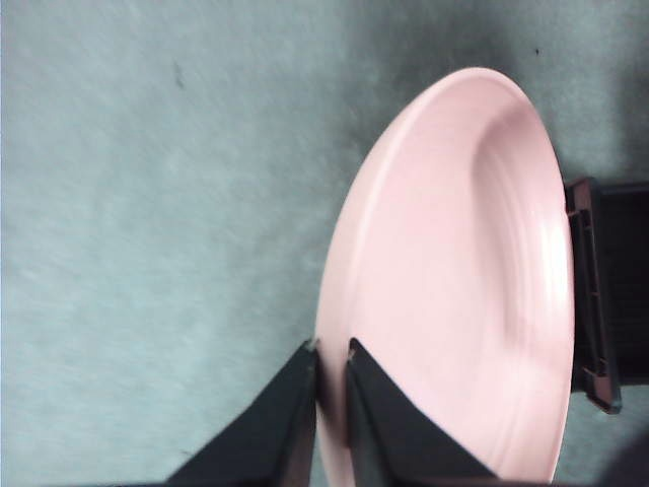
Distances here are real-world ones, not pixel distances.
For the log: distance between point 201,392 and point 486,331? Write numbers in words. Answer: nineteen centimetres
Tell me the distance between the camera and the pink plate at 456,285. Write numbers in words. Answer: twenty-one centimetres
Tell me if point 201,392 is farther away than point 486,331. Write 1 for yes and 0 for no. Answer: 1
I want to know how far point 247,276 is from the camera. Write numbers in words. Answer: thirty-one centimetres
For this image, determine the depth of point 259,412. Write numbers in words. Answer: nine centimetres
